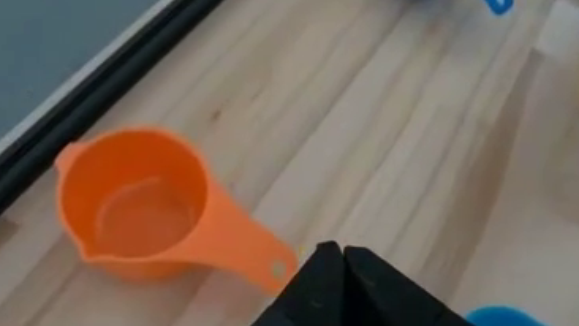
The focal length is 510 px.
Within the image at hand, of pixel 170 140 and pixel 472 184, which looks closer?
pixel 170 140

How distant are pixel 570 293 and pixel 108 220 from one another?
1.048ft

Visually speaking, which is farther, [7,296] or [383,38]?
[383,38]

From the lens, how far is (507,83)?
1.448ft

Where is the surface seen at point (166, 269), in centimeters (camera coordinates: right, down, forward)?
(-7.3, 6.4, 30.4)

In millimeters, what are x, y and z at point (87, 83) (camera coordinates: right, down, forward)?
(-143, -56, 367)

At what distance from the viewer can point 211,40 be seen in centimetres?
42.4

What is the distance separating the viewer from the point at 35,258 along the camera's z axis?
31.9 centimetres

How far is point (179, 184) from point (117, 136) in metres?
0.05

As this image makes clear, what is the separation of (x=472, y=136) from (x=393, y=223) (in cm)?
10.8

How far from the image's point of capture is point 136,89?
1.281ft

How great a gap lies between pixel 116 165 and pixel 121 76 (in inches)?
3.44

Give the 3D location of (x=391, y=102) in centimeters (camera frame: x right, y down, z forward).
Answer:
(8.3, -4.9, 41.5)

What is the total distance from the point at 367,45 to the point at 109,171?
0.789 ft

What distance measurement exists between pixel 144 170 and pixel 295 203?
0.10m

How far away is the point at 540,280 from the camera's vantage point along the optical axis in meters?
0.35

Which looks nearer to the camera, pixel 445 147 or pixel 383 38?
pixel 445 147

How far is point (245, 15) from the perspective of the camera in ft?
1.45

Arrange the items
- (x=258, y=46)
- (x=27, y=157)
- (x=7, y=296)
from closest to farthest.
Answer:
(x=7, y=296) → (x=27, y=157) → (x=258, y=46)

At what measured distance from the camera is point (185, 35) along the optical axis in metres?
0.42

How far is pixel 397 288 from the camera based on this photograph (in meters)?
0.08

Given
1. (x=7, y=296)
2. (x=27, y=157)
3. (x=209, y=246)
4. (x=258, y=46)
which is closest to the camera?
(x=209, y=246)

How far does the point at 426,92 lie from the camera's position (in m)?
0.42
